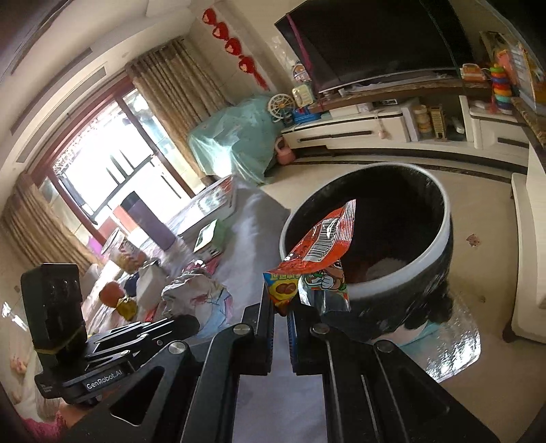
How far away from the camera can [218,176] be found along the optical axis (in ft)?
6.87

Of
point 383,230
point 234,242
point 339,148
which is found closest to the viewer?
point 383,230

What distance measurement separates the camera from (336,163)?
54.93 inches

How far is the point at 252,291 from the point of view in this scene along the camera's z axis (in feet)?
0.80

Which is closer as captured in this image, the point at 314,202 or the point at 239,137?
the point at 314,202

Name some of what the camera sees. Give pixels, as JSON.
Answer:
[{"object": "bin", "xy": [440, 218]}]

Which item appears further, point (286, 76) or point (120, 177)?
point (120, 177)

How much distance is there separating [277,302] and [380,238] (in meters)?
0.24

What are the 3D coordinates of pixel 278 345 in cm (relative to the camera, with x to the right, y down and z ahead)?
(0.1, 10.9, 18.7)

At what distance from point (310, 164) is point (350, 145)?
1.334ft

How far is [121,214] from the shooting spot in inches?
102.12

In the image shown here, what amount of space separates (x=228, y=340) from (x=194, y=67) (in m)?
2.88

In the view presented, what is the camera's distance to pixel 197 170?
2.24 meters

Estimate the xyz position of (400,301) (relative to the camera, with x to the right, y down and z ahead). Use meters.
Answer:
(0.093, 0.051, 0.135)

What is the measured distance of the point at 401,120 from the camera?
0.86 meters

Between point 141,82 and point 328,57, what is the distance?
199.8cm

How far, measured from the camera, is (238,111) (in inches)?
69.99

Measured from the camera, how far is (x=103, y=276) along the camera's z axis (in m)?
1.37
